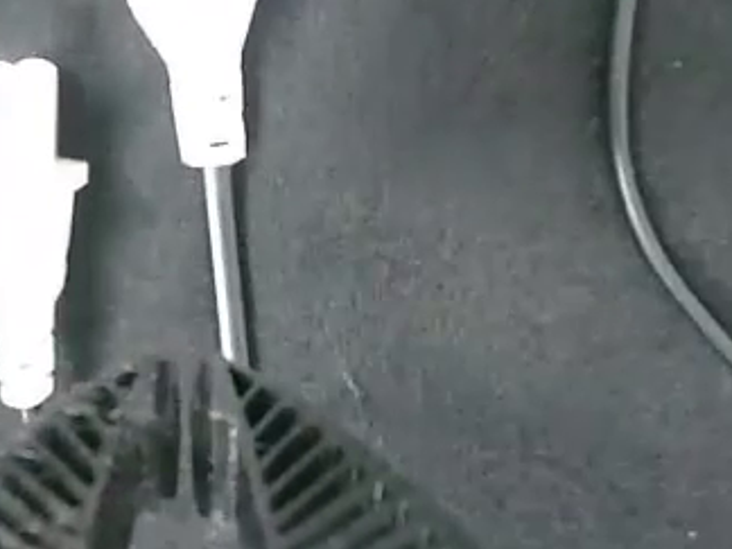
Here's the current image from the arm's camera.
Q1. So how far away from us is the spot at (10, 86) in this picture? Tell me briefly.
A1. Roughly 5.8 inches.

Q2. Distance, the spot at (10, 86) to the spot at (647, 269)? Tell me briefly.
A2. ~4.1 inches

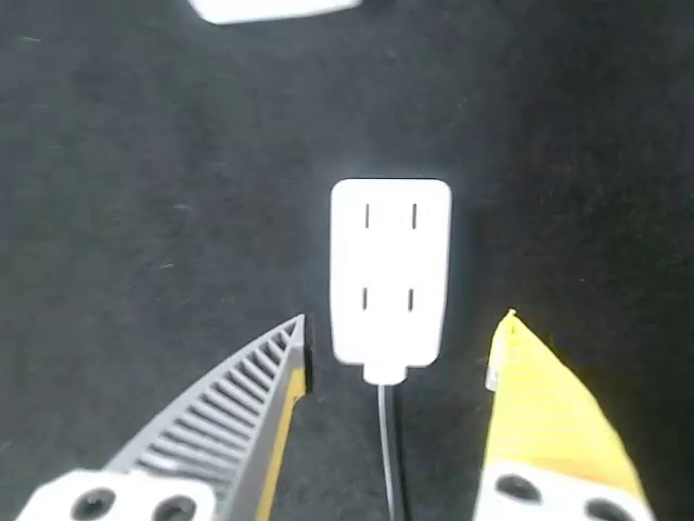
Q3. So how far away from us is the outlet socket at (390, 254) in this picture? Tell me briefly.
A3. Roughly 5.0 inches.

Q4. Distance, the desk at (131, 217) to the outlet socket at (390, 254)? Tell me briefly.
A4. ~3.3 inches

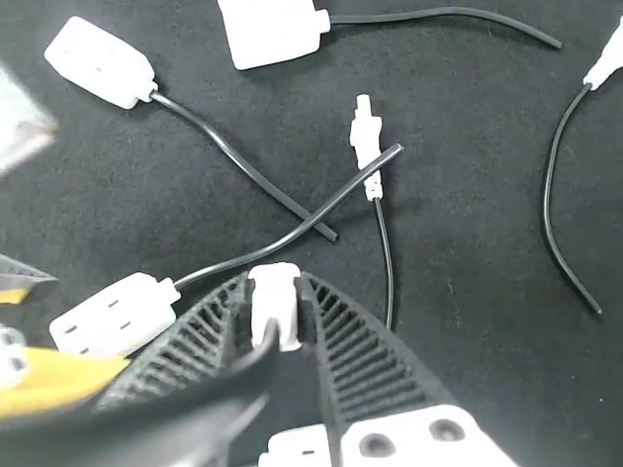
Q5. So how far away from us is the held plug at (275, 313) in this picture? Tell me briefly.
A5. Roughly 4.8 inches.

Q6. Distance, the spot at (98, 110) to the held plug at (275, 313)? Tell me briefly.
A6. ~7.6 inches

